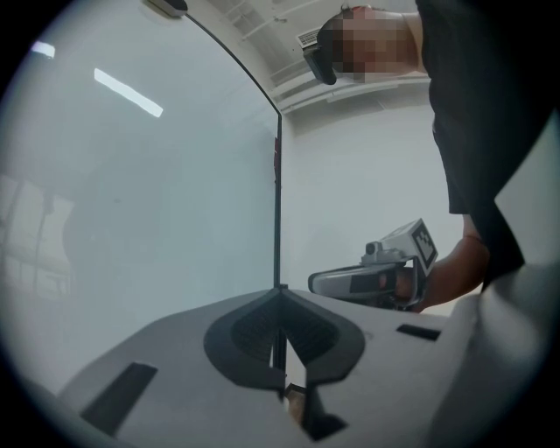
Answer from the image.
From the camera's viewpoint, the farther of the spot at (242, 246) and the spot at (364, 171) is the spot at (364, 171).
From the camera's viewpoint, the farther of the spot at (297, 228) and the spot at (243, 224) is the spot at (297, 228).
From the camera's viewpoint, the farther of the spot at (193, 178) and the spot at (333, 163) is the spot at (333, 163).
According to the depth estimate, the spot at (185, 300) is 121 mm from the camera.
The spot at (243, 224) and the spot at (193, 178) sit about 107 mm from each other.
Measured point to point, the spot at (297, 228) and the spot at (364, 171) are 724 mm apart.
